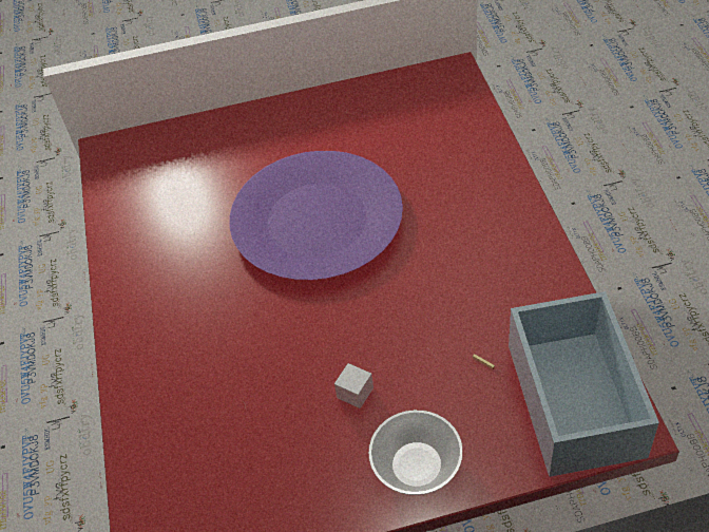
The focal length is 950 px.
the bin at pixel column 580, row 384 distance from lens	4.1 ft
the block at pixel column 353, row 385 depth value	4.1 ft
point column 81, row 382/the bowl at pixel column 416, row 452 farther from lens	Point column 81, row 382
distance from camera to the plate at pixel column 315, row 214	4.9 ft
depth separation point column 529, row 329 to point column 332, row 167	0.9 ft
